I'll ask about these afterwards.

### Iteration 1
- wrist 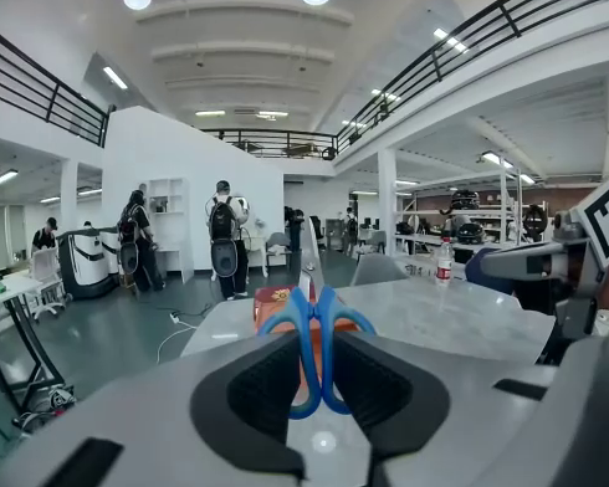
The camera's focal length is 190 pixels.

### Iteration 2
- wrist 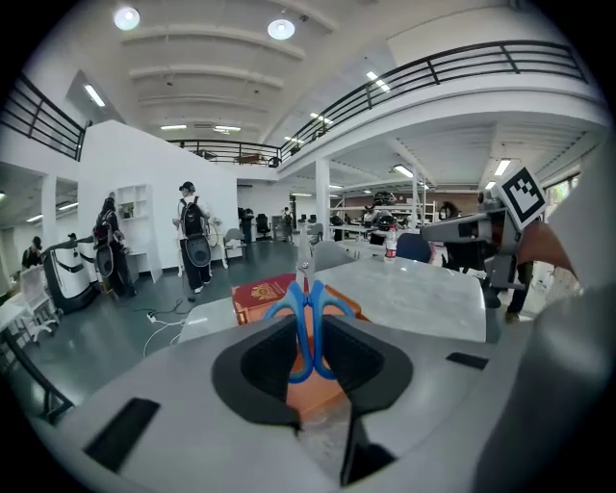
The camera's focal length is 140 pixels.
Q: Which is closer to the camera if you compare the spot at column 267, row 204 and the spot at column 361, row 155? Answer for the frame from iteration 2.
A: The spot at column 361, row 155
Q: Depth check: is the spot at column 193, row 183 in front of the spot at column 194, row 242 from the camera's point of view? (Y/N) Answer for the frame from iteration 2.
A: N

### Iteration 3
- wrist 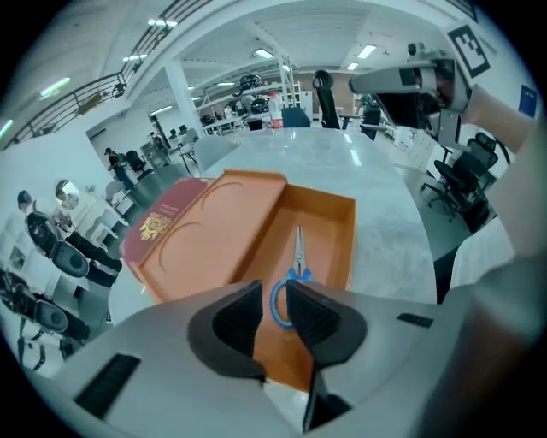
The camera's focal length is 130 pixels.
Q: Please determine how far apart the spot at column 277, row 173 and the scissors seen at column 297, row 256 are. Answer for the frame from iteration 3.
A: 0.14 meters
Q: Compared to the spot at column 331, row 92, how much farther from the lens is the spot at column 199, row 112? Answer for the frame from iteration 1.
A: 0.99 meters
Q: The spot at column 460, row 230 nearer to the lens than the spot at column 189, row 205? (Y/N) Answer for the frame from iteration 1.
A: Y
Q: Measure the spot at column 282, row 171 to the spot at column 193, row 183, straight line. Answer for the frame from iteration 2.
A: 2.91 meters
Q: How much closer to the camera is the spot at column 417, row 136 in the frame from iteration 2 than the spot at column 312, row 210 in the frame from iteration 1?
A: 3.98 meters
